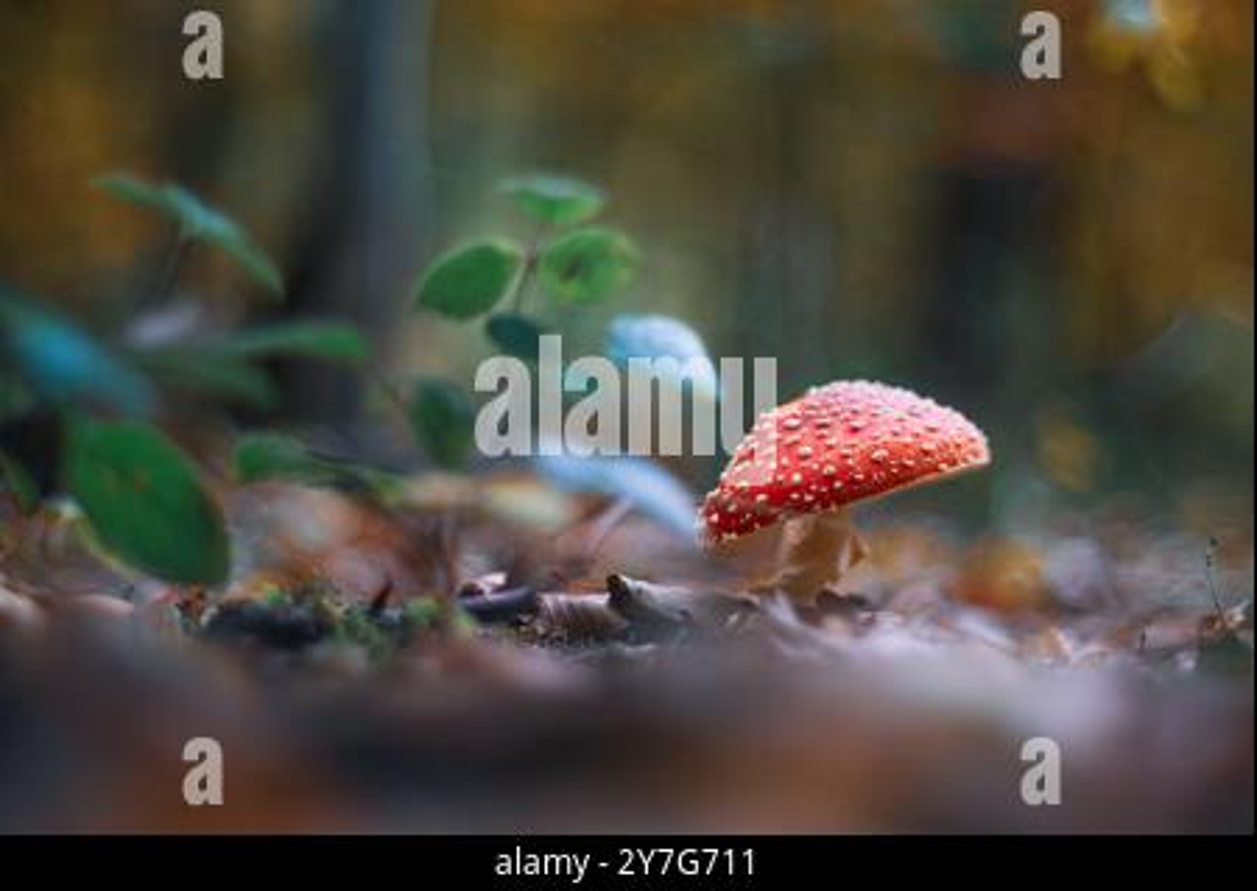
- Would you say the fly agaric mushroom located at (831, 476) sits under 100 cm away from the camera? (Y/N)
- Y
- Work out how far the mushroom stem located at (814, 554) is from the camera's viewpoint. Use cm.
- 61.7 cm
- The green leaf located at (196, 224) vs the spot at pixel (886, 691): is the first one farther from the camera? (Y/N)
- Y
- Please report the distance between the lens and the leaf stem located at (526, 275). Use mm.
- 632 mm
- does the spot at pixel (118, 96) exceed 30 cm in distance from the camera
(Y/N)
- Y
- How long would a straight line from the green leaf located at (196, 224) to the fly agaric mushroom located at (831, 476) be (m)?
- 0.209 m
